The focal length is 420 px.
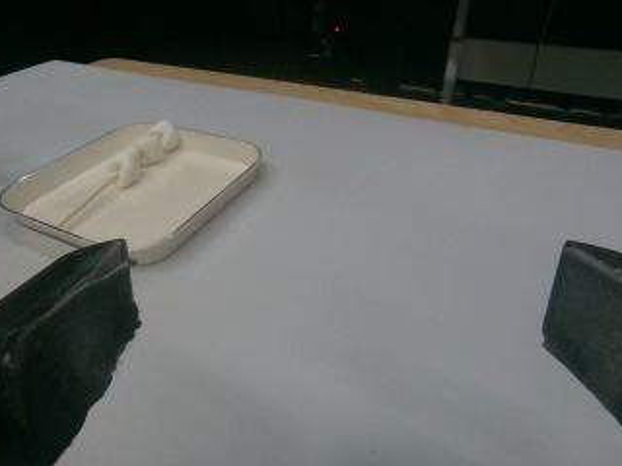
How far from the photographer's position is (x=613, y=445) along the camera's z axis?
0.169m

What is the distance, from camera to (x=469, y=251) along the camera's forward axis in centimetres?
26.1

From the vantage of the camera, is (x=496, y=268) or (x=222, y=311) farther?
(x=496, y=268)

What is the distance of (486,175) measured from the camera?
33.1 cm

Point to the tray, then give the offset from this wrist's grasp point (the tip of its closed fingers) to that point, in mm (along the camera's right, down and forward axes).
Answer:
[205, 208], offset (-73, -22, 157)

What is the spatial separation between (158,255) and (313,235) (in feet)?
0.318

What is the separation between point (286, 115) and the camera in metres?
0.433

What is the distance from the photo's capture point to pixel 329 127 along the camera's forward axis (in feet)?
1.338

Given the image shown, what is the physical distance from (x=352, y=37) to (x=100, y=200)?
165.5cm

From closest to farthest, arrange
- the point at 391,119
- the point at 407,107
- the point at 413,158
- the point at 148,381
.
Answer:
the point at 148,381
the point at 413,158
the point at 391,119
the point at 407,107

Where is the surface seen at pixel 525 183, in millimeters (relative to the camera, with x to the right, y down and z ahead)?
(161, -37, 322)

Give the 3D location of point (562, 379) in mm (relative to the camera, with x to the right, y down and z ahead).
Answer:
(112, 65, 191)

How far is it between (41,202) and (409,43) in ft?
5.281

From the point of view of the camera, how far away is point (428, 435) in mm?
172

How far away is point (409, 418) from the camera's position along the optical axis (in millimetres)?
177

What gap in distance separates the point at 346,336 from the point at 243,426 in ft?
0.214

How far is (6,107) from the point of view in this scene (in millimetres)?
470

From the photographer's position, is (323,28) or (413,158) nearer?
(413,158)

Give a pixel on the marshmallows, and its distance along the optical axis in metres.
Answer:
(144, 148), 0.356 metres
